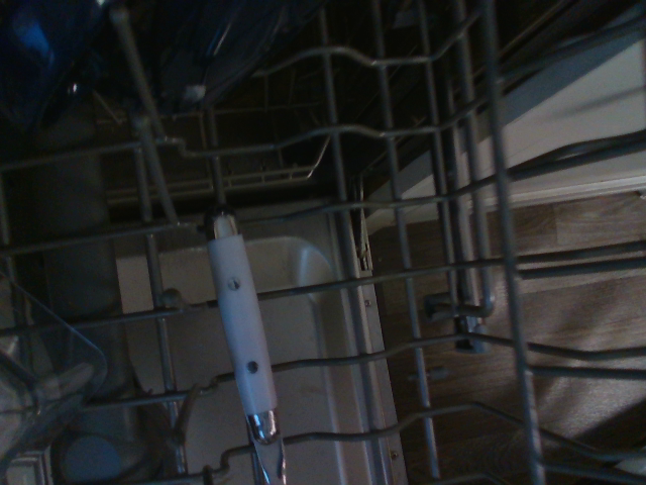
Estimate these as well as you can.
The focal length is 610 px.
Using depth, how far is the spot at pixel (113, 364) from the spot at pixel (534, 87)?
Answer:
26.6cm.
Using depth, how far is the spot at pixel (49, 247) from the spot at pixel (127, 418)?
Answer:
7.4cm.
Using depth, how far is the spot at pixel (548, 85) from the spot at pixel (69, 256)?
Answer:
26.0cm.
